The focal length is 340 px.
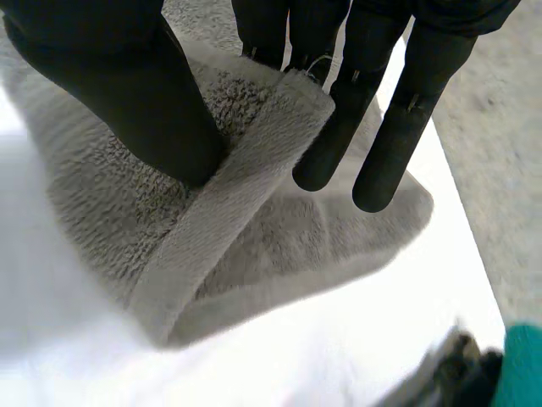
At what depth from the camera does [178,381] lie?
0.17 meters

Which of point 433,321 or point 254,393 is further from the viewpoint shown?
point 433,321

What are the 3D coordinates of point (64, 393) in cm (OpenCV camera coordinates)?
(-9.0, 8.5, 14.6)

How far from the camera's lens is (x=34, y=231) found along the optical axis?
0.15 metres

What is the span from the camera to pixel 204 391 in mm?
179

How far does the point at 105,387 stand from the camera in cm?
15.5

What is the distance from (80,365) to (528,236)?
0.54m

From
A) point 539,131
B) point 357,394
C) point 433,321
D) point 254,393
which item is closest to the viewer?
point 254,393

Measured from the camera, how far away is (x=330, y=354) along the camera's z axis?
233 mm

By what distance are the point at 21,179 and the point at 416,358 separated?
318 mm

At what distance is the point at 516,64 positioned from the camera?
43.7 cm

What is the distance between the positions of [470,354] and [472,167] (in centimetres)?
28.4

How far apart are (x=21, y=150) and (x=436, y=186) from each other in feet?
1.51

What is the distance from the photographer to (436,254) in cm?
38.2

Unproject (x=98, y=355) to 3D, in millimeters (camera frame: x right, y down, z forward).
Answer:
(-79, 73, 155)

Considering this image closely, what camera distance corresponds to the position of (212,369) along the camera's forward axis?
0.602 ft

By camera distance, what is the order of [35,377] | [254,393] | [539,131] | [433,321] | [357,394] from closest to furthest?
[35,377], [254,393], [357,394], [433,321], [539,131]

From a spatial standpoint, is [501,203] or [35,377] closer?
[35,377]

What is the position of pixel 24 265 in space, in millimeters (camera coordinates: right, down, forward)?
(-107, 29, 145)

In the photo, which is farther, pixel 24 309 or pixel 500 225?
pixel 500 225

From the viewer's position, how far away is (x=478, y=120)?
476mm

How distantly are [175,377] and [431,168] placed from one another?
424mm

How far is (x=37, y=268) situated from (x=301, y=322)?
156 mm
